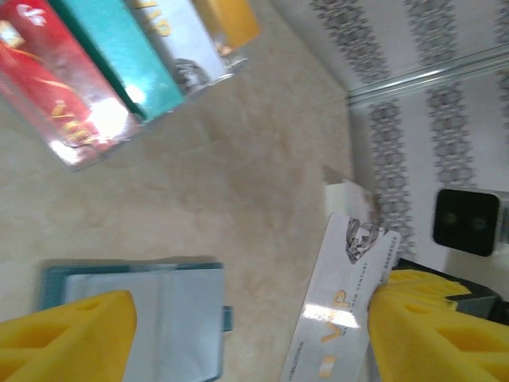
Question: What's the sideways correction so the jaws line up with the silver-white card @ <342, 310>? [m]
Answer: Just about 0.045 m right.

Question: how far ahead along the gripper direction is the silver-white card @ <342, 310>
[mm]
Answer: About 44 mm, forward only.

